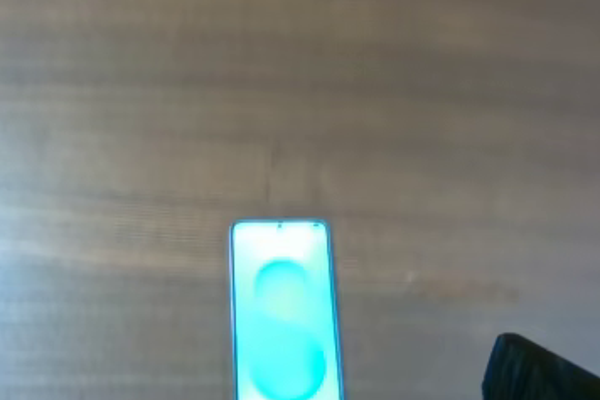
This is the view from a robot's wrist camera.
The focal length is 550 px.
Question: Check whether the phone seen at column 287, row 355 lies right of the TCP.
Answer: yes

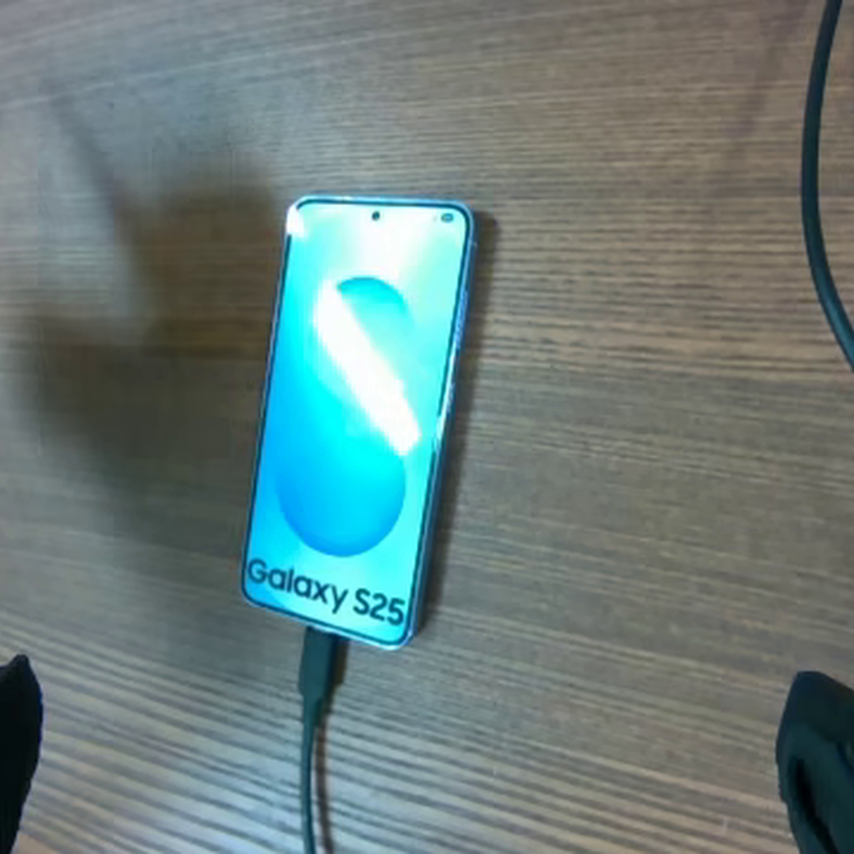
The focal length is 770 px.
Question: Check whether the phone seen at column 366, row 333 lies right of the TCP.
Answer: no

